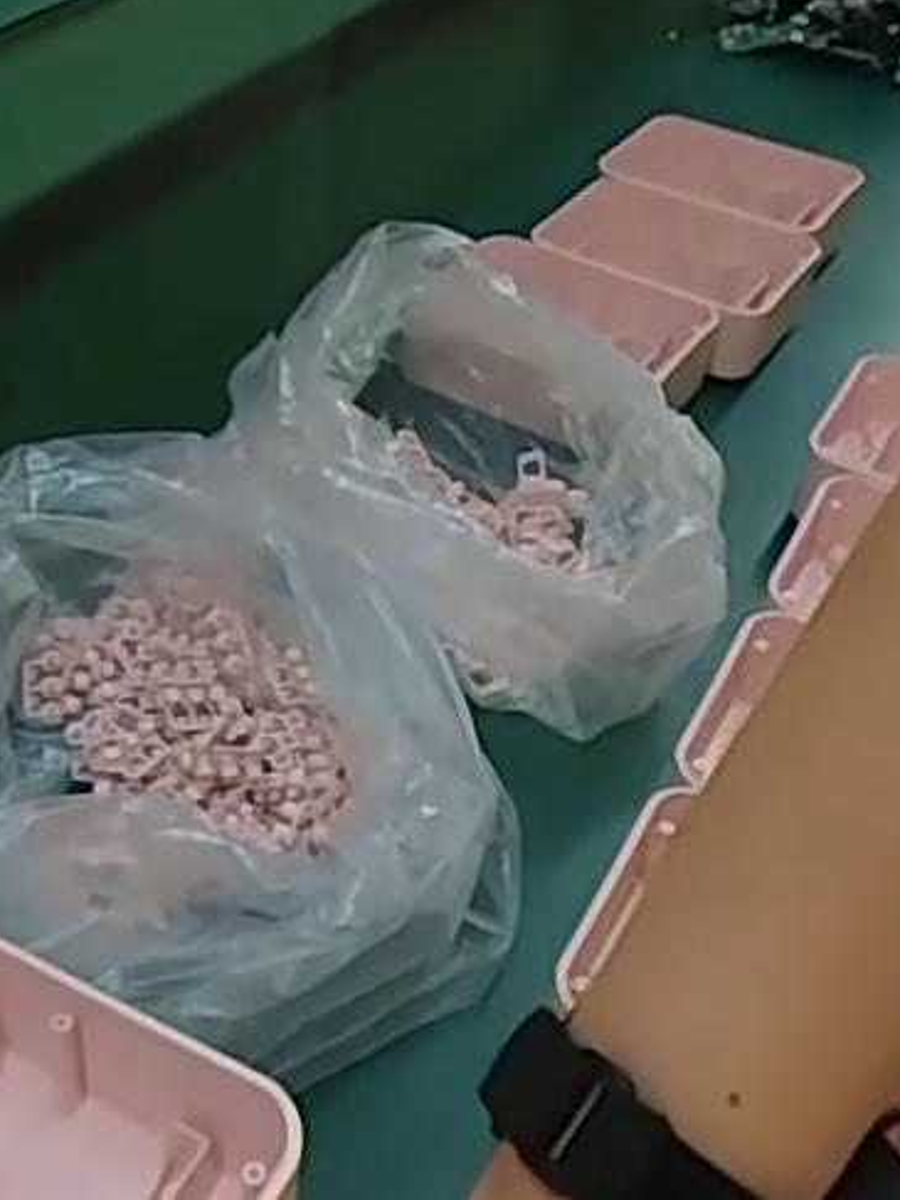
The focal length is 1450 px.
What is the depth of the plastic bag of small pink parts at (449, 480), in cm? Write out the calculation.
Edge pixels: (327, 274), (684, 671)
Physical size ≈ 21.3 cm
Apparent size = √((684 - 327)² + (671 - 274)²) = 534 px
Depth = focal length × physical size / apparent size = 1450 × 21.3 / 534 = 57.8 cm
